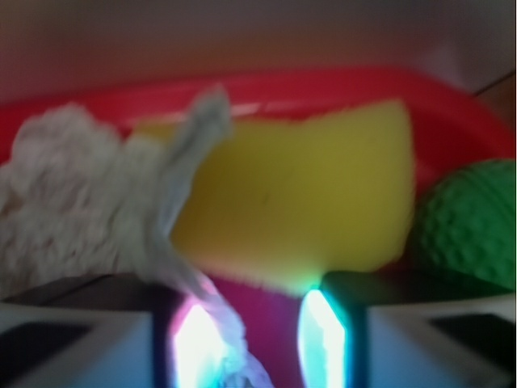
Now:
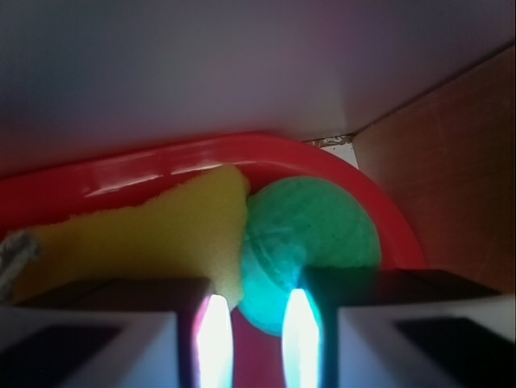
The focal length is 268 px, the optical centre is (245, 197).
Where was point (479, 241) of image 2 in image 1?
out of view
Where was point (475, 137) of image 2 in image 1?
out of view
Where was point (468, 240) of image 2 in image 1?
out of view
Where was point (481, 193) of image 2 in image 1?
out of view
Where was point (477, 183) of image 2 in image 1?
out of view
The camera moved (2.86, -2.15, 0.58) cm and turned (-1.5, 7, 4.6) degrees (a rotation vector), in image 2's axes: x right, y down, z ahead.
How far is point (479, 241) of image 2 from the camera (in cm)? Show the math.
Same point in image 1: out of view, so can't triangulate
Estimated depth ≈ 6.7 cm
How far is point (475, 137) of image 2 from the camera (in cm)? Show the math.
Same point in image 1: out of view, so can't triangulate
Estimated depth ≈ 6.2 cm
